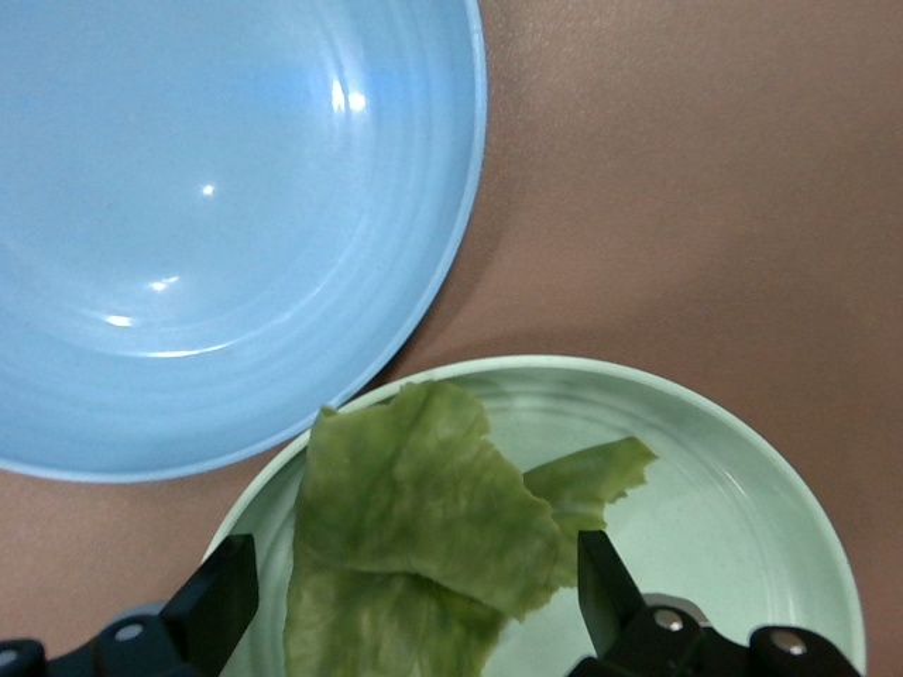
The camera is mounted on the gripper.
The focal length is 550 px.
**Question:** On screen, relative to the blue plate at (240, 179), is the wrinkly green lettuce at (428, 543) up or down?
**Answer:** Down

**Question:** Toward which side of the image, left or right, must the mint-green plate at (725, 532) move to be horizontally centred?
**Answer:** Left

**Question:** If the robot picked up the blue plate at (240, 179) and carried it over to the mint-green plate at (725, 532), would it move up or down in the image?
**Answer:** Down

